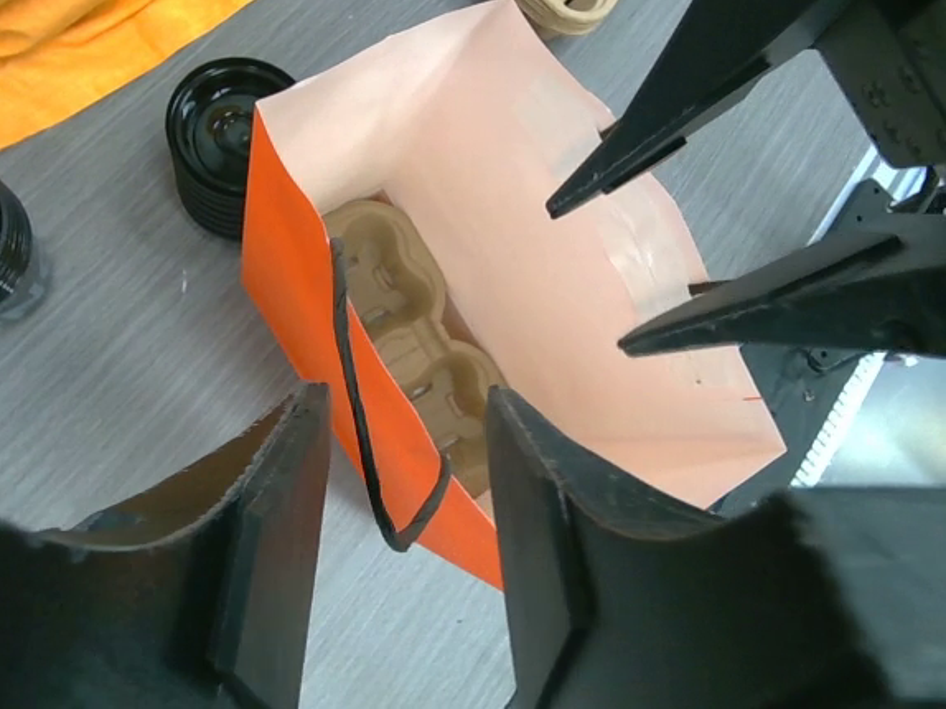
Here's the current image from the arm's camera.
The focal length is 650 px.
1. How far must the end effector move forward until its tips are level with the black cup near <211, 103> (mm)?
The black cup near <211, 103> is 272 millimetres ahead.
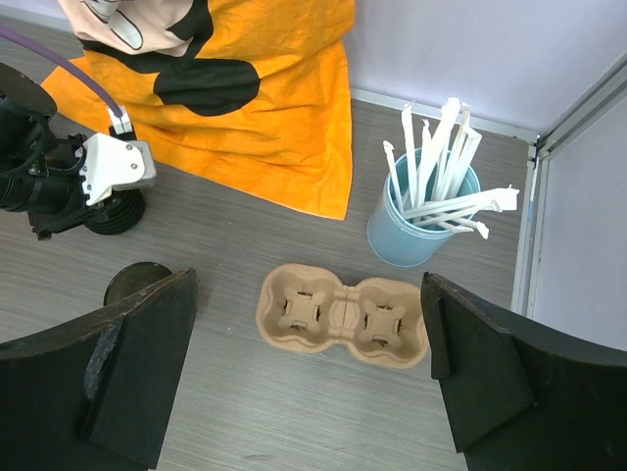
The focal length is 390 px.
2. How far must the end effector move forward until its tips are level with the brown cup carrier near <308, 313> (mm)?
The brown cup carrier near <308, 313> is 167 millimetres ahead.
